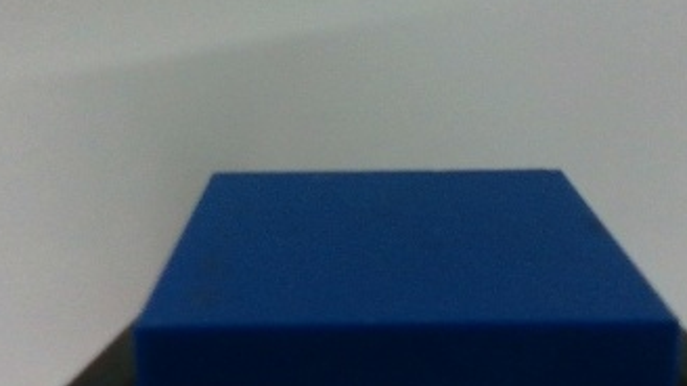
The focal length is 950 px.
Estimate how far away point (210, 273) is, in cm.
12.5
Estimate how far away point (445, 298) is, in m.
0.118
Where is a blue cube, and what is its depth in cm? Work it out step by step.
Position in the image: (407, 330)
Opposite edges: (135, 353), (677, 349)
Span in the image = √((677 - 135)² + (353 - 349)²) = 542 px
True span ≈ 5.8 cm
Distance from the camera = focal length · true span / span in the image = 950 · 5.8 / 542 = 10.2 cm
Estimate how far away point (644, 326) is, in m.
0.104
